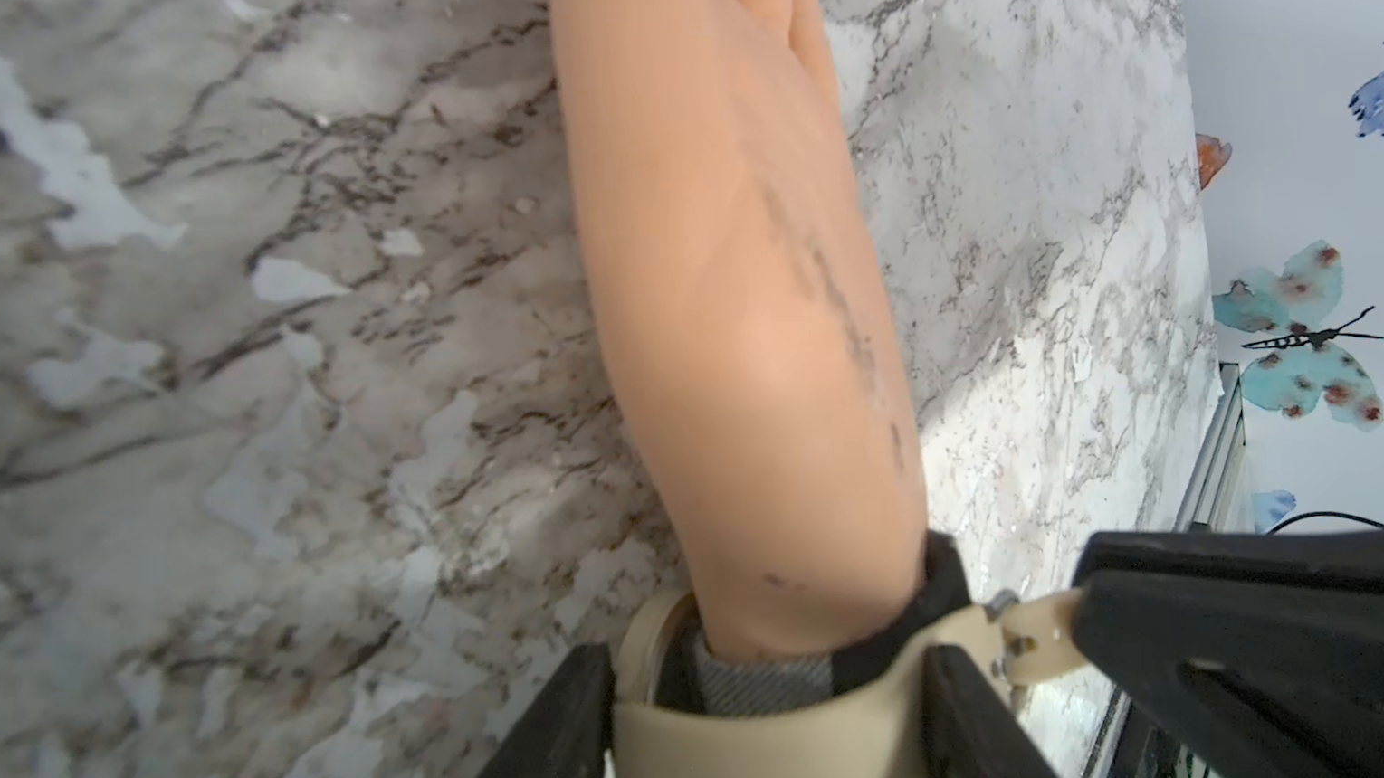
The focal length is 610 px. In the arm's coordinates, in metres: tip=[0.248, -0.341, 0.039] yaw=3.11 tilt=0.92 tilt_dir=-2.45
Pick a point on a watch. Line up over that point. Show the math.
Watch: at (753, 752)
Spot straight below the gripper: (754, 671)
Error right in the picture ≈ -0.017 m
Error up in the picture ≈ 0.001 m
Picture right, in the arm's axes = (cos(yaw), sin(yaw)) = (cos(3.11), sin(3.11)) = (-1.000, 0.032)
Picture up, in the arm's axes = (-sin(yaw), cos(yaw)) = (-0.032, -1.000)
Move = error right × picture right + error up × picture up = -0.017 × (-1.000, 0.032) + 0.001 × (-0.032, -1.000) = (0.017, -0.002) m
Goal = tip + move = (0.248, -0.341) + (0.017, -0.002) = (0.265, -0.343) m
Length of the move = √(0.017² + (-0.002)²) = 0.017 m
Lined up before the move (within 0.02 m)? 0.017 < 0.02, so yes
